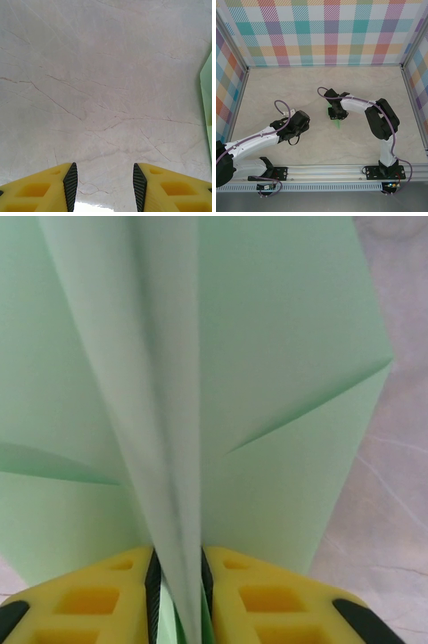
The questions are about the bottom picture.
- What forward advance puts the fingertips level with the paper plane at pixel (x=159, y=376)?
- 0.013m.
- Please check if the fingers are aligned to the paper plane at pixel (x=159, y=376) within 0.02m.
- No.
